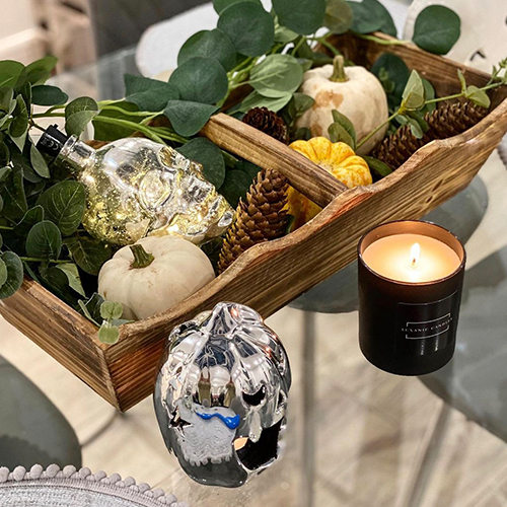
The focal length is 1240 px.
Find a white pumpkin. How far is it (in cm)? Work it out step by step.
Pixel: (154, 275)
Edge pixels: (98, 291), (209, 260)
Apparent size = sqrt((209 - 98)^2 + (291 - 260)^2) = 115 px
Physical size: about 8.8 cm
Depth = focal length * physical size / apparent size = 1240 * 8.8 / 115 = 94.9 cm
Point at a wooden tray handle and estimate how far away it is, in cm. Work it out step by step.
Pixel: (273, 157)
Edge pixels: (209, 121), (339, 194)
Apparent size = sqrt((339 - 209)^2 + (194 - 121)^2) = 149 px
Physical size: about 12.5 cm
Depth = focal length * physical size / apparent size = 1240 * 12.5 / 149 = 104.0 cm
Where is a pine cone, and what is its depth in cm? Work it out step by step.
Pixel: (436, 130)
Edge pixels: (375, 157), (485, 107)
Apparent size = sqrt((485 - 375)^2 + (157 - 107)^2) = 121 px
Physical size: about 10.7 cm
Depth = focal length * physical size / apparent size = 1240 * 10.7 / 121 = 109.7 cm
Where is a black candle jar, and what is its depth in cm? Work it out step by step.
Pixel: (409, 308)
Edge pixels: (407, 373), (413, 221)
Apparent size = sqrt((413 - 407)^2 + (373 - 221)^2) = 152 px
Physical size: about 11.5 cm
Depth = focal length * physical size / apparent size = 1240 * 11.5 / 152 = 93.8 cm
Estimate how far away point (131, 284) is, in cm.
93.7
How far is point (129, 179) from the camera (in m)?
0.995
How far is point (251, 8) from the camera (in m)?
1.151
